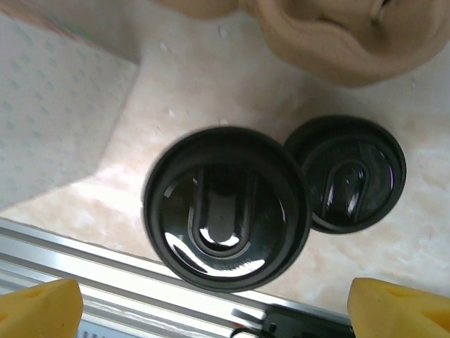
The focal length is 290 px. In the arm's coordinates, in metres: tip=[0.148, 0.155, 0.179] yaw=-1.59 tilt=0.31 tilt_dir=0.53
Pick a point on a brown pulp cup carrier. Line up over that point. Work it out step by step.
Brown pulp cup carrier: at (359, 42)
Spot straight below the gripper: (231, 236)
Error right in the image: about 0.060 m
Error up in the image: about 0.094 m
Image right, in the arm's axes = (cos(yaw), sin(yaw)) = (cos(-1.59), sin(-1.59)) = (-0.019, -1.000)
Image up, in the arm's axes = (-sin(yaw), cos(yaw)) = (1.000, -0.019)
Move = error right * image right + error up * image up = 0.060 * (-0.019, -1.000) + 0.094 * (1.000, -0.019) = (0.093, -0.062) m
Goal = tip + move = (0.148, 0.155) + (0.093, -0.062) = (0.241, 0.093) m
Length of the move = sqrt(0.093^2 + (-0.062)^2) = 0.112 m
Lined up before moving (within 0.02 m)? 0.112 >= 0.02, so no
